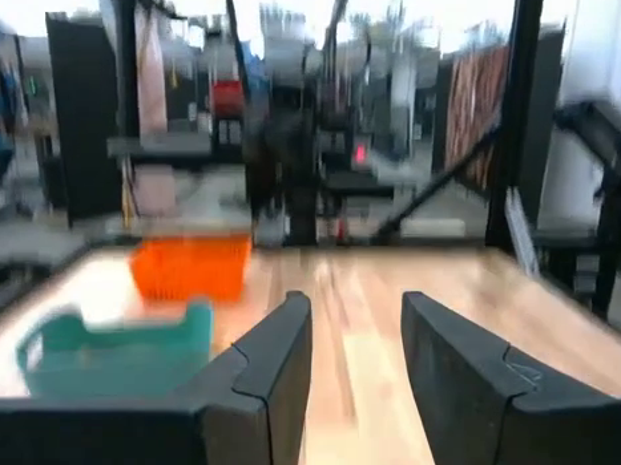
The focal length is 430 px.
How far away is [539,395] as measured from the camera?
0.188 ft

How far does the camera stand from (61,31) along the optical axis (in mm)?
3383

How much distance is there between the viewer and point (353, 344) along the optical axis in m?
0.470

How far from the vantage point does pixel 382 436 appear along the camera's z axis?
338 millimetres

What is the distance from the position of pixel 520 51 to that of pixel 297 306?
29.60 inches

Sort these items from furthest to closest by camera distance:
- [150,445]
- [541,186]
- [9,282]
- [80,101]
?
[541,186]
[80,101]
[9,282]
[150,445]

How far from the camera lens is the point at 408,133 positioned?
14.012 ft

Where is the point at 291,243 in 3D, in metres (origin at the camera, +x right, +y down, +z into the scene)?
(-0.033, 0.021, 0.780)

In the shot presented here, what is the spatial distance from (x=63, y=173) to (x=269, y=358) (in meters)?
4.094

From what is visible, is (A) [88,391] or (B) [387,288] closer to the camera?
(A) [88,391]

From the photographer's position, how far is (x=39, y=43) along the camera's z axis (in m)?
3.939

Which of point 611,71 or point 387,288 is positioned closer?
point 387,288

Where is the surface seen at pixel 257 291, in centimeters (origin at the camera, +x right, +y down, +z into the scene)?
(-7.3, 8.2, 60.0)

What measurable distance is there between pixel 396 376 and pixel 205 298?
0.271 m

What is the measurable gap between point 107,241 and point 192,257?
21.3 cm

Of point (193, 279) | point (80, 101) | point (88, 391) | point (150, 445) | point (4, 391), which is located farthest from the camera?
point (80, 101)

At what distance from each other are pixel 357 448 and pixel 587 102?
2.473 ft

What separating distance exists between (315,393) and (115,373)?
0.555 ft

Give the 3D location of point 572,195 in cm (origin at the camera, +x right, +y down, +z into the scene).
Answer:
(223.7, -31.1, 361.3)

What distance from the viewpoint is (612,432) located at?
0.039 meters

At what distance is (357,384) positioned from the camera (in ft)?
1.319

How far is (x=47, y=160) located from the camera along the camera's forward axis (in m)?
3.947

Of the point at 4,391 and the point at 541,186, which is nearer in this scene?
the point at 4,391
